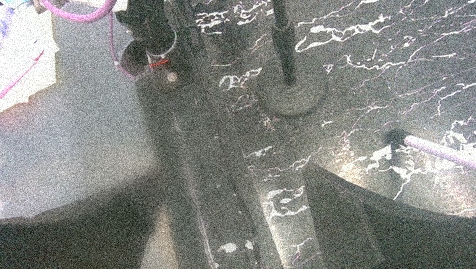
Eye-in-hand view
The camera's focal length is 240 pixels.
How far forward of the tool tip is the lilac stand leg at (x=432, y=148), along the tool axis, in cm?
7.4cm from the fingertips.
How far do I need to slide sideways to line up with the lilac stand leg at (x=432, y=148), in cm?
For the lilac stand leg at (x=432, y=148): 22.2cm right.
